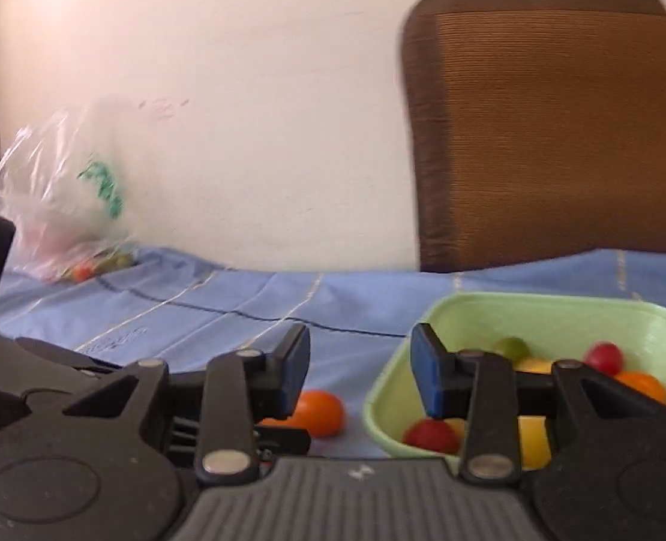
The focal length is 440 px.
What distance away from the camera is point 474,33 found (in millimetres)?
321

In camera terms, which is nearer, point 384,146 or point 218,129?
point 384,146

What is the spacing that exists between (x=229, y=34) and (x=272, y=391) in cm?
45.9

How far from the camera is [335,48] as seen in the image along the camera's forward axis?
0.401m

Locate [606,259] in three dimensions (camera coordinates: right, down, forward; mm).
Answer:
(245, -5, 349)

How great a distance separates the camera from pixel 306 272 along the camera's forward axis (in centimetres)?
50.3

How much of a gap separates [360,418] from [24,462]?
23.4 centimetres

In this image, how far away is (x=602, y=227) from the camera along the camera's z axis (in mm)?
349

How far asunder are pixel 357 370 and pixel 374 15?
0.318m

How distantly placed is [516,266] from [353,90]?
230 mm

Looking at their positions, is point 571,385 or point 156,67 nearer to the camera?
point 571,385

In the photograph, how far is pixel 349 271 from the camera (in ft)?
1.609

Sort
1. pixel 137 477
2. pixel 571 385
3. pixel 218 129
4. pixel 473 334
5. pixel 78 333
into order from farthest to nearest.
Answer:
pixel 218 129 > pixel 78 333 > pixel 473 334 > pixel 571 385 > pixel 137 477

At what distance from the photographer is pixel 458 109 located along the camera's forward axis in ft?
1.173

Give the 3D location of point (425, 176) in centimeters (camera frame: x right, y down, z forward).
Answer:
(8.5, -8.6, 39.8)

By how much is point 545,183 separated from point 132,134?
50.9 cm

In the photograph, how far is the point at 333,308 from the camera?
426mm

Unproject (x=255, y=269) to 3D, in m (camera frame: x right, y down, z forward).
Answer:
(-0.095, 0.000, 0.545)

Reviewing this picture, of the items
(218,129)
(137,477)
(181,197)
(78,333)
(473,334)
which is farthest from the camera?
(181,197)

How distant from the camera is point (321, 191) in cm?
46.7

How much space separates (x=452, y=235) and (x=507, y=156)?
92 mm

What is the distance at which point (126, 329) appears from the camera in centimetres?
41.1

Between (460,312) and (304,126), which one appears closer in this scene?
(460,312)
